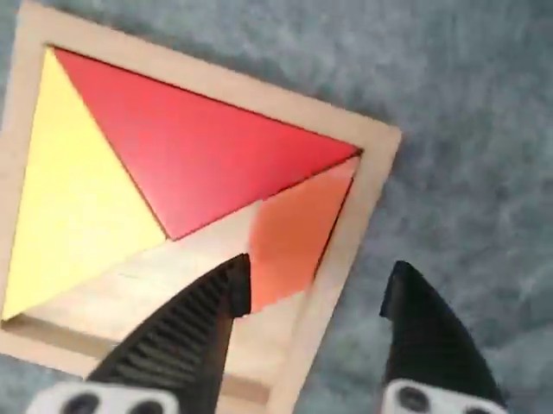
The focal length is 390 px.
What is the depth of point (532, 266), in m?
0.145
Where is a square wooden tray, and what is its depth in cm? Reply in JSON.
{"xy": [362, 224], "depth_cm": 13.1}
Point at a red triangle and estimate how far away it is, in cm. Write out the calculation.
Pixel: (190, 154)
Edge pixels: (164, 229), (207, 98)
Size in the image = √((207 - 164)² + (229 - 98)²) = 138 px
Physical size ≈ 4.5 cm
Depth = focal length · physical size / size in the image = 390 · 4.5 / 138 = 12.7 cm
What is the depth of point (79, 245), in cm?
13.3
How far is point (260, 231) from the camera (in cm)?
13.0
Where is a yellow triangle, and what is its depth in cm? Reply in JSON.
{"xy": [69, 215], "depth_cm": 13.0}
